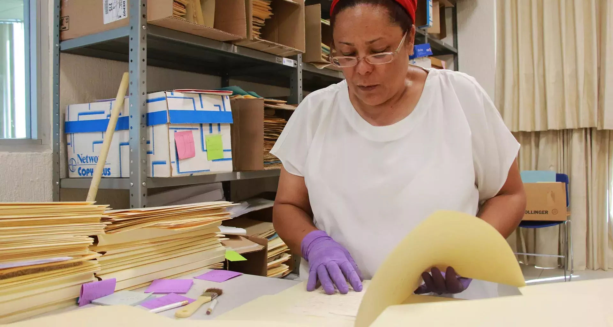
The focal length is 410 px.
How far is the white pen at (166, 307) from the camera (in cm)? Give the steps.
Edges: (149, 312), (188, 301)
Physical size parallel to the image plane: about 8.2 cm
Size in pixels = sqrt((188 - 149)^2 + (312 - 301)^2) = 41 px
Depth = focal length * physical size / size in pixels = 410 * 8.2 / 41 = 82.0 cm
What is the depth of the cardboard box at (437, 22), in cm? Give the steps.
Edges: (442, 4), (436, 37)
Physical size parallel to the image plane: about 31.0 cm
Size in pixels = sqrt((442 - 436)^2 + (37 - 4)^2) = 34 px
Depth = focal length * physical size / size in pixels = 410 * 31.0 / 34 = 373.8 cm
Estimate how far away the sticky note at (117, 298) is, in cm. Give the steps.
Edges: (91, 303), (151, 294)
Physical size parallel to the image plane: about 13.1 cm
Size in pixels = sqrt((151 - 91)^2 + (303 - 294)^2) = 61 px
Depth = focal length * physical size / size in pixels = 410 * 13.1 / 61 = 88.0 cm
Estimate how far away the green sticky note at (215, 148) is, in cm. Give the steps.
Edges: (214, 134), (214, 160)
Physical size parallel to the image plane: about 10.0 cm
Size in pixels = 160 - 134 = 26 px
Depth = focal length * physical size / size in pixels = 410 * 10.0 / 26 = 157.7 cm
